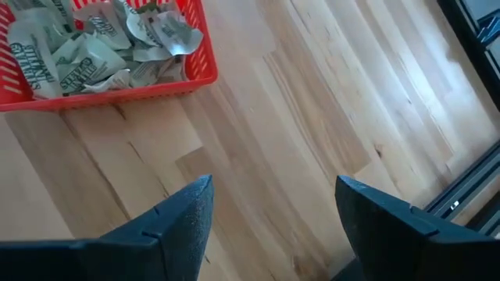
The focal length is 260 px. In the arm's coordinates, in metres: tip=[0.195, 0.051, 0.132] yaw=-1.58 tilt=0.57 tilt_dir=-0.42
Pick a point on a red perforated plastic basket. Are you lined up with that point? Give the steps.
Red perforated plastic basket: at (16, 93)
Going straight down, the gripper lands at: (228, 182)
Gap right in the picture: about -0.163 m
Gap up in the picture: about 0.065 m
Picture right, in the arm's axes = (cos(yaw), sin(yaw)) = (cos(-1.58), sin(-1.58)) = (-0.009, -1.000)
Picture up, in the arm's axes = (-sin(yaw), cos(yaw)) = (1.000, -0.009)
Move = gap right * picture right + gap up * picture up = -0.163 * (-0.009, -1.000) + 0.065 * (1.000, -0.009) = (0.066, 0.162) m
Goal = tip + move = (0.195, 0.051) + (0.066, 0.162) = (0.261, 0.213) m
Distance to move = sqrt(0.066^2 + 0.162^2) = 0.175 m
Lined up (within 0.02 m)? 0.175 >= 0.02, so no
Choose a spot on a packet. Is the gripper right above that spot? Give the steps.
Packet: at (25, 36)
Going straight down, the gripper lands at: (228, 182)
Gap right in the picture: about -0.156 m
Gap up in the picture: about 0.104 m
Picture right, in the arm's axes = (cos(yaw), sin(yaw)) = (cos(-1.58), sin(-1.58)) = (-0.009, -1.000)
Picture up, in the arm's axes = (-sin(yaw), cos(yaw)) = (1.000, -0.009)
Move = gap right * picture right + gap up * picture up = -0.156 * (-0.009, -1.000) + 0.104 * (1.000, -0.009) = (0.105, 0.155) m
Goal = tip + move = (0.195, 0.051) + (0.105, 0.155) = (0.300, 0.206) m
Distance to move = sqrt(0.105^2 + 0.155^2) = 0.187 m
Lined up (within 0.02 m)? 0.187 >= 0.02, so no
